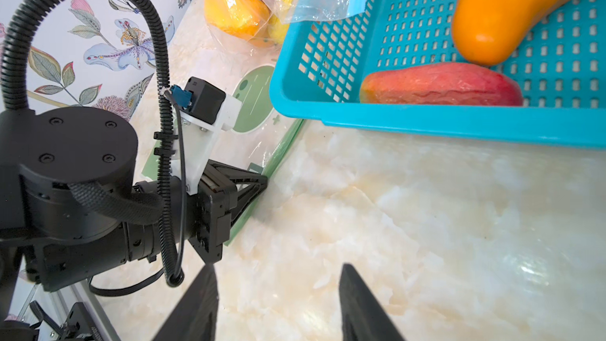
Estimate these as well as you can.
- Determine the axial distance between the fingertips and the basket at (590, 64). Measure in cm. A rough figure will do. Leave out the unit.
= 14
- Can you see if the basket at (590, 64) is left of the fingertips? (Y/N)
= N.
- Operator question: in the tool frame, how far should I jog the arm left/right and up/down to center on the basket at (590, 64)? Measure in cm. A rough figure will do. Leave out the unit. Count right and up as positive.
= (23, 4)
